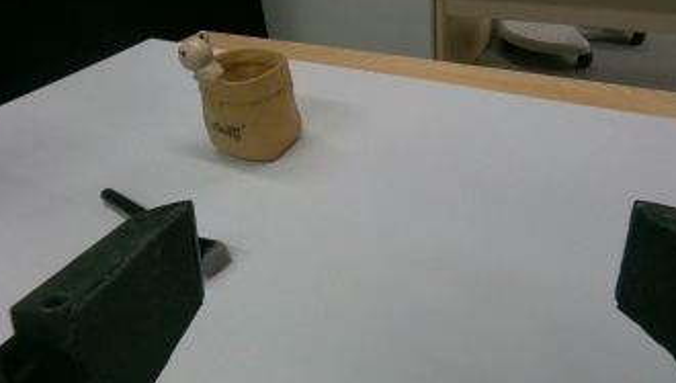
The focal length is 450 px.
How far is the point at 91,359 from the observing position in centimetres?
6.3

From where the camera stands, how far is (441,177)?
34.2 centimetres

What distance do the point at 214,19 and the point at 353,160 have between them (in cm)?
140.8

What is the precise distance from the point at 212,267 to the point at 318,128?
18.5 centimetres

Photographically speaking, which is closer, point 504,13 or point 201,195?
point 201,195

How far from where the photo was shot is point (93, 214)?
36.6 centimetres

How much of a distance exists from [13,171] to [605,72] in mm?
1894

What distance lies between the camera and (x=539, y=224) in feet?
0.947

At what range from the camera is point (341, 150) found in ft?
1.282

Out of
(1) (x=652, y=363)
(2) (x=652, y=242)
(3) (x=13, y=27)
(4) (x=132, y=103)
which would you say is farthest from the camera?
(3) (x=13, y=27)

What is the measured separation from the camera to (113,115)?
50.8 centimetres

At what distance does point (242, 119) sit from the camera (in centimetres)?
36.5

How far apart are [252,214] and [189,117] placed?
192mm

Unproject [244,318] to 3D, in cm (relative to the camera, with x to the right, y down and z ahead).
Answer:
(-5.4, 7.4, 26.5)

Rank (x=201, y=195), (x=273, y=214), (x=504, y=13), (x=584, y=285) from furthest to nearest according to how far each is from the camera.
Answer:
1. (x=504, y=13)
2. (x=201, y=195)
3. (x=273, y=214)
4. (x=584, y=285)

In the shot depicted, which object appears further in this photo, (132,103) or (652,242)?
(132,103)

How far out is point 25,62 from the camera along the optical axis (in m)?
1.139

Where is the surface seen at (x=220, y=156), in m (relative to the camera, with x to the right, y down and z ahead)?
(-0.105, -0.031, 0.409)

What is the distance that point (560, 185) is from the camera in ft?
1.035

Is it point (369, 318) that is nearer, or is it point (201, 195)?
point (369, 318)

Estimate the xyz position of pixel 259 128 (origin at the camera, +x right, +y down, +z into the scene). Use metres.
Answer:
(-0.064, -0.052, 0.370)

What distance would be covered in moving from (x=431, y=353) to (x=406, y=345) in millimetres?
14

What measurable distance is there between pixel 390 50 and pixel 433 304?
1.496m
